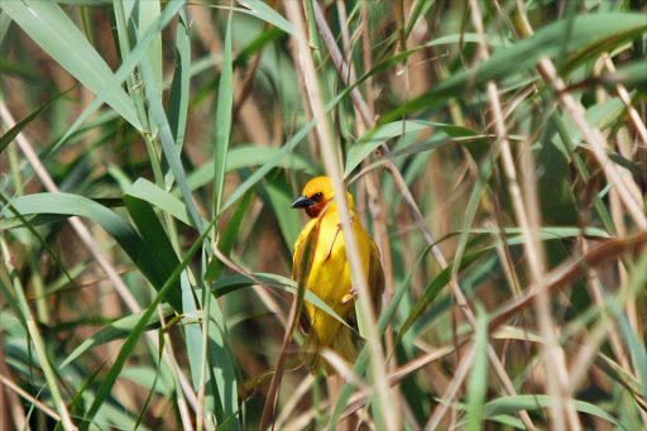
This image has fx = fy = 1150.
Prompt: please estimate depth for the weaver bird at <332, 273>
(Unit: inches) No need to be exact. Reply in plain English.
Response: Approximately 33in.

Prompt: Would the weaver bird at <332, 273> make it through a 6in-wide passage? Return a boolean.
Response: true

